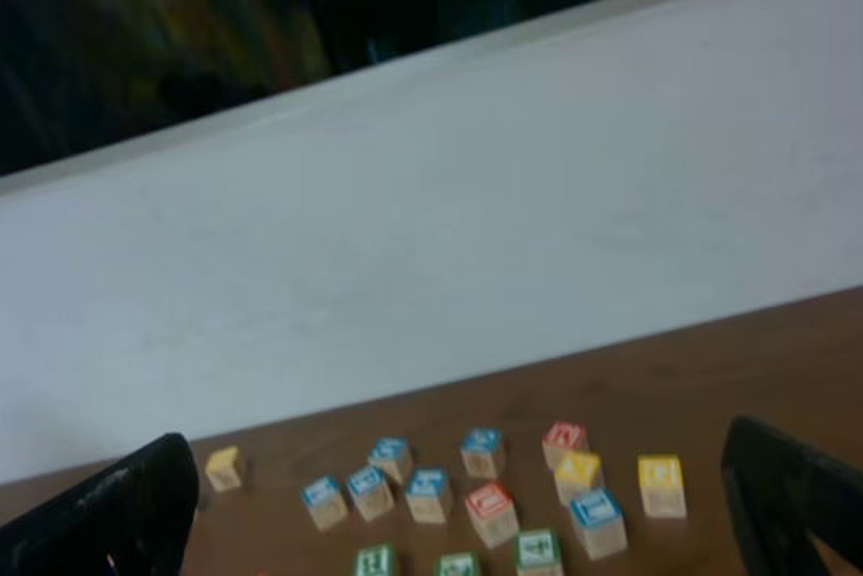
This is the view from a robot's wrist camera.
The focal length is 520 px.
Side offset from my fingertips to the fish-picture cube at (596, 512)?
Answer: 0.107 m to the right
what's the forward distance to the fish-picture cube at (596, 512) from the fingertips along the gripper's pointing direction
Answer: 0.202 m
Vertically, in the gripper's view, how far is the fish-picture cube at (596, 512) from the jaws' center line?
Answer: 0.234 m down
